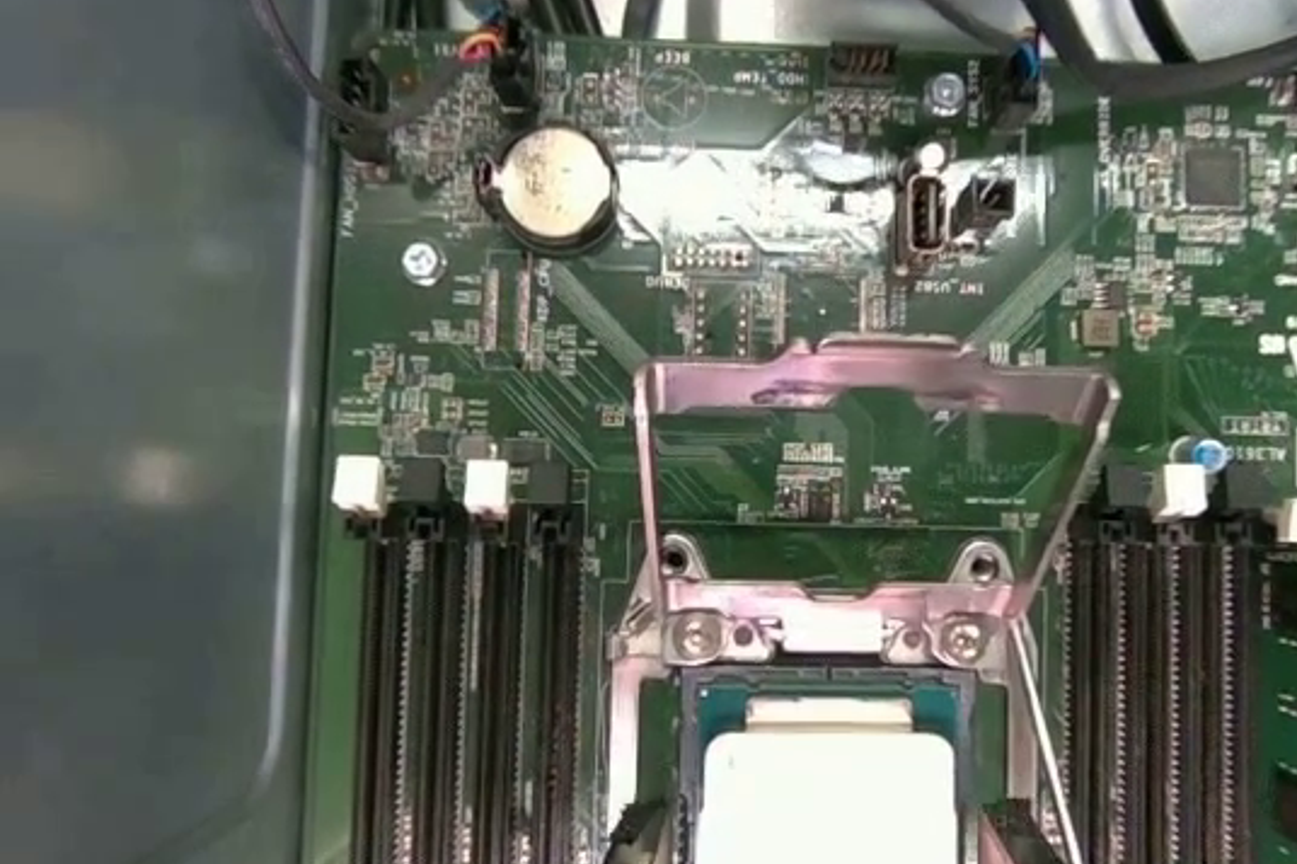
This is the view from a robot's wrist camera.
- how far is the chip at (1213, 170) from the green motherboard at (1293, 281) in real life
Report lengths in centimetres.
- I'd say 2.6 centimetres.
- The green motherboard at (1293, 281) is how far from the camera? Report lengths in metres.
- Roughly 0.182 metres.
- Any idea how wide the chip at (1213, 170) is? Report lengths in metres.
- I'd say 0.012 metres.
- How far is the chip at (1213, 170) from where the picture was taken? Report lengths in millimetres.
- Estimated at 182 millimetres.
